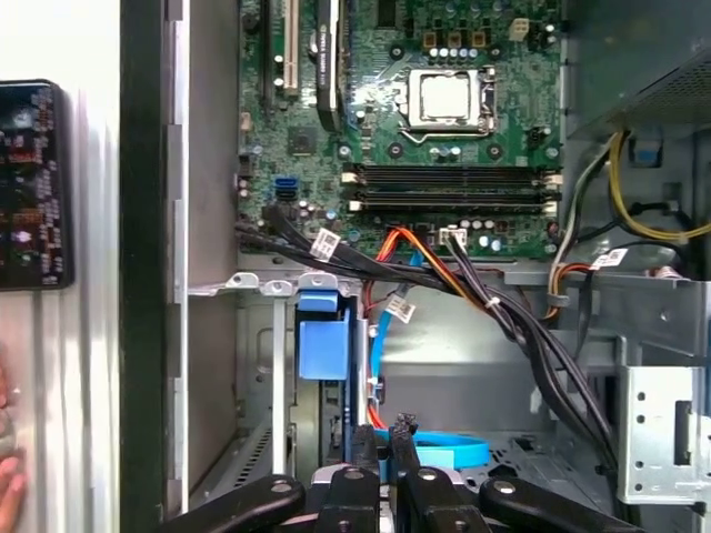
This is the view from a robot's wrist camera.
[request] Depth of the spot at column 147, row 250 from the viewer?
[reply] 17.9 cm, roughly.
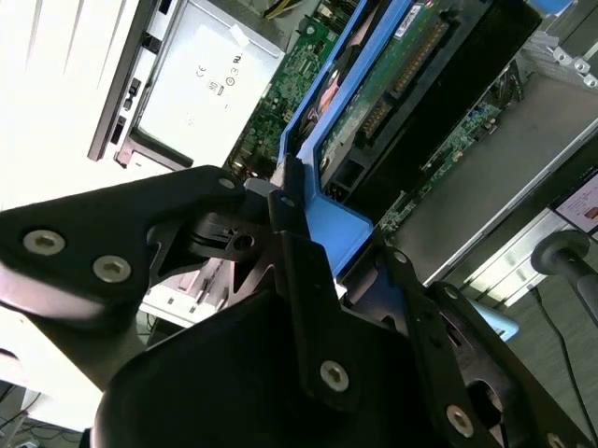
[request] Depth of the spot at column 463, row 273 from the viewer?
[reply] 36.1 cm, roughly.
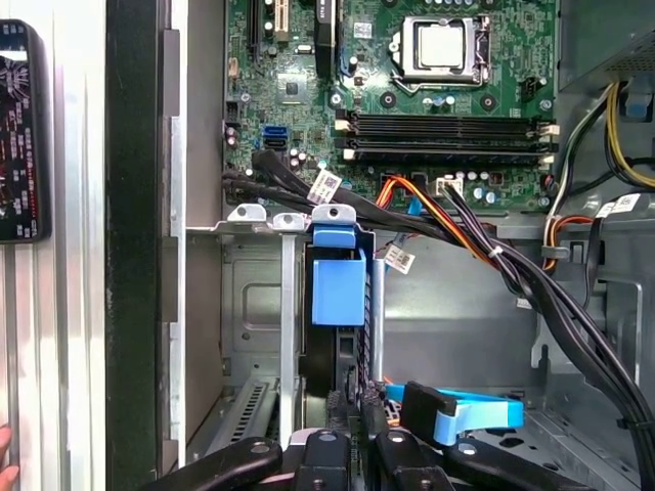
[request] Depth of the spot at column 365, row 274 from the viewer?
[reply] 17.2 cm, roughly.
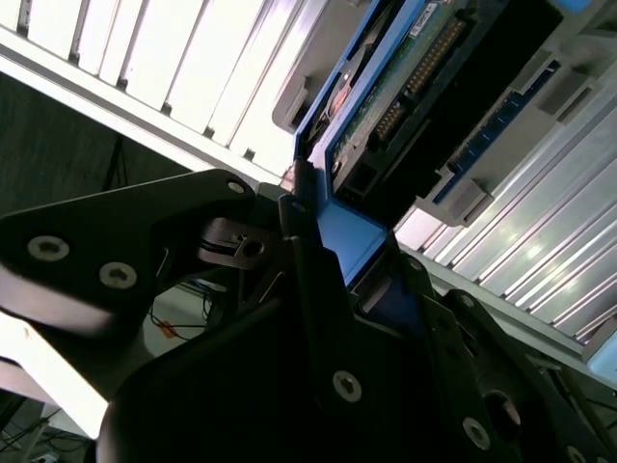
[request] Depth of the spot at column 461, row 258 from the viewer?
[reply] 39.6 cm, roughly.
